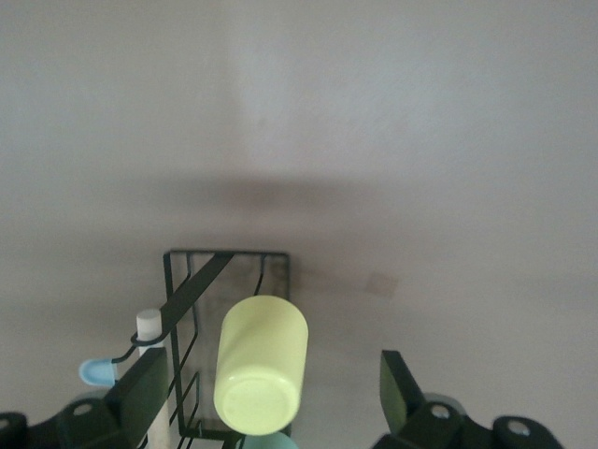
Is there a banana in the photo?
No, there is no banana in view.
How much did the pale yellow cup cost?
The photo can't show what the pale yellow cup cost.
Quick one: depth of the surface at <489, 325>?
37.2 centimetres
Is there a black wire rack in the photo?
Yes, a black wire rack is in view.
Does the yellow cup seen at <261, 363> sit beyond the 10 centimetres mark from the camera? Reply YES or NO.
YES
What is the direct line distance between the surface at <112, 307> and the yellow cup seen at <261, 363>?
25.7 centimetres
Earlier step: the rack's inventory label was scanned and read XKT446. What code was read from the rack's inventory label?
The inventory label's code was XKT446.
